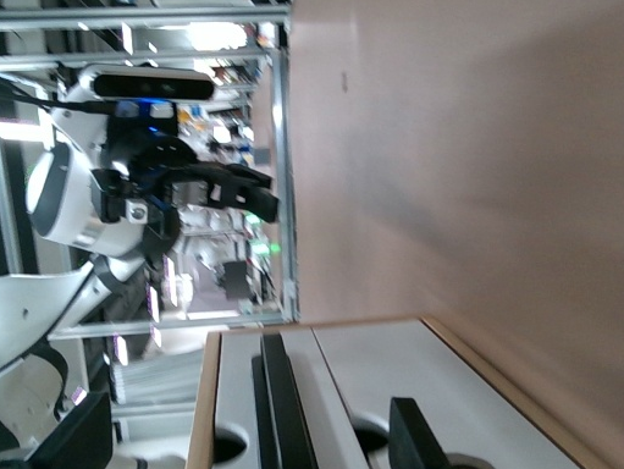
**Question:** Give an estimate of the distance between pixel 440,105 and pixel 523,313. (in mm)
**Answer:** 183 millimeters

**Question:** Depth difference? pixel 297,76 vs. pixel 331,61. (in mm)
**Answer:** 396 millimeters

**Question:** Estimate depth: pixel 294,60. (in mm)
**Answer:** 1208 millimeters

